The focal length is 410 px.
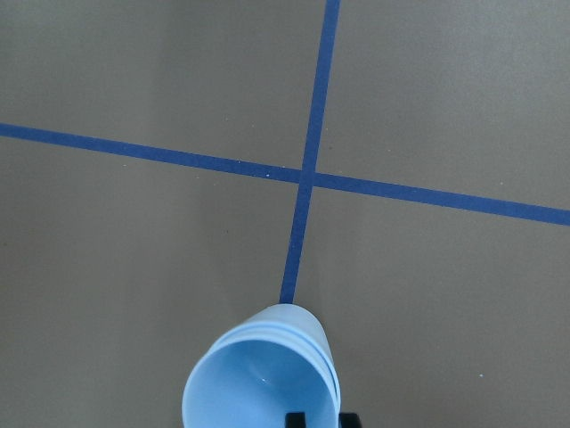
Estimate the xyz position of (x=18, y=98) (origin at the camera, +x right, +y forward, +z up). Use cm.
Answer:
(-21.3, 32.9, 9.2)

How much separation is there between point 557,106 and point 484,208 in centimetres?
8.2

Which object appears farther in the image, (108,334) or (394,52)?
(108,334)

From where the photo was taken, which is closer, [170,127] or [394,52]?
[394,52]

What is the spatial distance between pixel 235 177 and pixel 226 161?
0.014 metres

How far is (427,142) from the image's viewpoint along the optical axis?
285mm

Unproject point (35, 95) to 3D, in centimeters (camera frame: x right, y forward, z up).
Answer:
(-19.8, 32.7, 9.4)

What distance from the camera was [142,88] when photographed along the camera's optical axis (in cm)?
31.5

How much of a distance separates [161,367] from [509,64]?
0.329 m

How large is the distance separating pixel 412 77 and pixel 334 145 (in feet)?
0.234

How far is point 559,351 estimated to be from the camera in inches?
10.73

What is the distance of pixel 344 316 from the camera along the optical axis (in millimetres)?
292

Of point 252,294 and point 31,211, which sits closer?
point 252,294

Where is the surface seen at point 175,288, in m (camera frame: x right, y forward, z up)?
(-0.082, 0.310, -0.056)

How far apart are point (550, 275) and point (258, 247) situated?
19.9 cm

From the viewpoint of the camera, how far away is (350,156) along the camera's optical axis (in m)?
0.293

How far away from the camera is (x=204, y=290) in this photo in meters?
0.307

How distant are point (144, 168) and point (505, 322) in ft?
0.916

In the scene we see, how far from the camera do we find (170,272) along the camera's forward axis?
31.1 cm

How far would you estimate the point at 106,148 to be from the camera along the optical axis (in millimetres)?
318

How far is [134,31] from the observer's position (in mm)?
316
